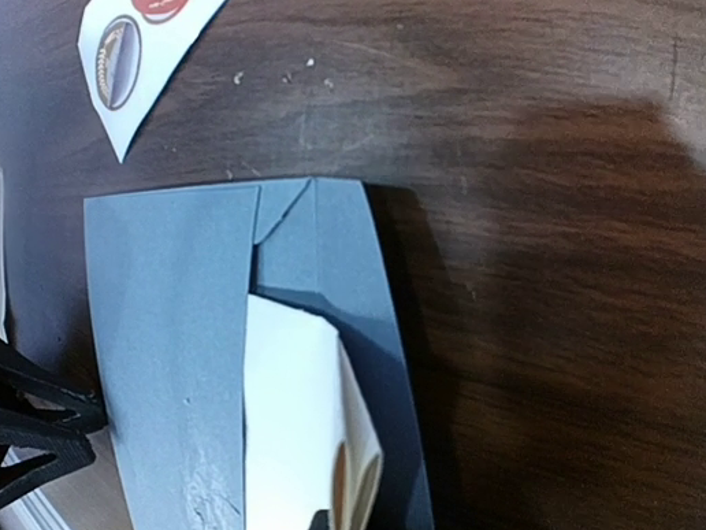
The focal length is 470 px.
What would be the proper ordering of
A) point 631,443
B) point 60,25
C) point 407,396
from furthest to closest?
1. point 60,25
2. point 407,396
3. point 631,443

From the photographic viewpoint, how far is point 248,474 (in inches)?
4.69

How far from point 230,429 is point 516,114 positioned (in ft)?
0.347

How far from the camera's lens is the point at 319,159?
9.5 centimetres

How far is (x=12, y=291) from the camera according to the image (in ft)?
0.748

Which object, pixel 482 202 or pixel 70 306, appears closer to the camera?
pixel 482 202

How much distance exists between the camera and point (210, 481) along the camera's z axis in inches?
5.17

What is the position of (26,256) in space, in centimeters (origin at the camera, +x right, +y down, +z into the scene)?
(-17.3, -0.6, 20.5)

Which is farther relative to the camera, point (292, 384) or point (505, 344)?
point (292, 384)

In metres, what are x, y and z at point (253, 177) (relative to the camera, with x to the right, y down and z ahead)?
(-0.023, -0.021, 0.106)

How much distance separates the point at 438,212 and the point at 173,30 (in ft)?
0.307

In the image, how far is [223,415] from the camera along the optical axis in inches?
4.79

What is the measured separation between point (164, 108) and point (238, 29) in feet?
0.114

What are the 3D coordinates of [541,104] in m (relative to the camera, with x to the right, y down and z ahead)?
(0.031, -0.027, 0.070)

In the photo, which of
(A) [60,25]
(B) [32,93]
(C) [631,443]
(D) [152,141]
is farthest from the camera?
(B) [32,93]

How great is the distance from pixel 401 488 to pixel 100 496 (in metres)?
0.191

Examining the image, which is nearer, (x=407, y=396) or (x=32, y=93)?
(x=407, y=396)

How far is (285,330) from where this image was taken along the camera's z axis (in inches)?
4.10

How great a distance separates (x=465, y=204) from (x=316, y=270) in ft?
0.114

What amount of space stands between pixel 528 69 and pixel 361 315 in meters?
0.056

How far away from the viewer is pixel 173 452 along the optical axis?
142 millimetres

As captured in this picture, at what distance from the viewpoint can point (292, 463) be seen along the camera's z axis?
0.108 metres

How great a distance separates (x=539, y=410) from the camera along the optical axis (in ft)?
0.252
